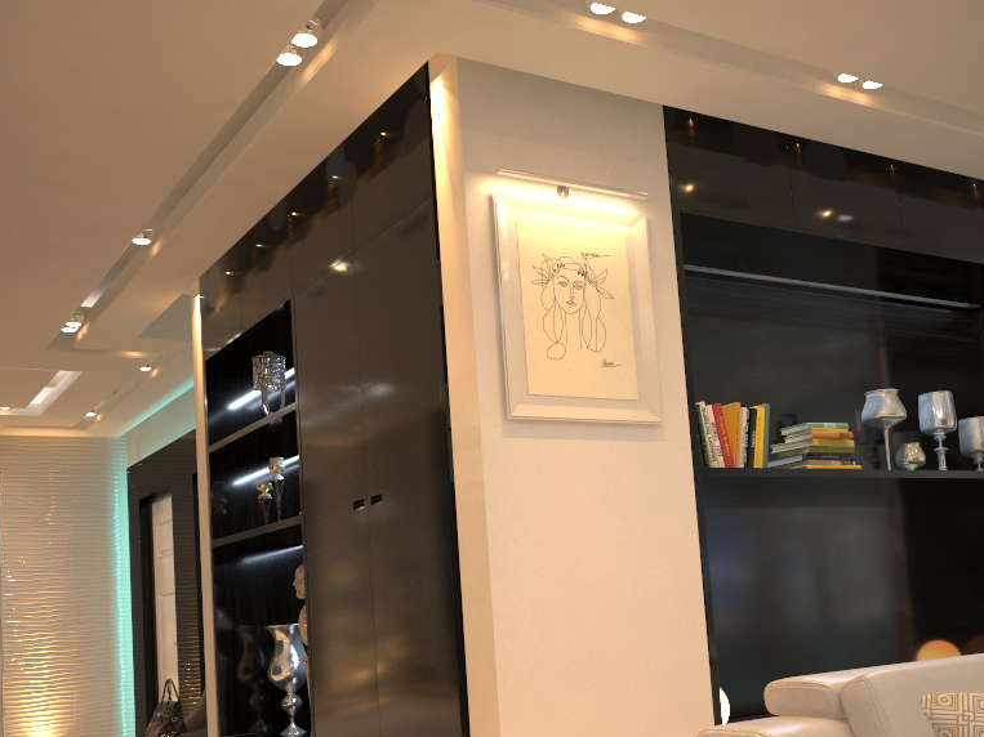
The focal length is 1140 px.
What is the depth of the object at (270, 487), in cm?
545.8
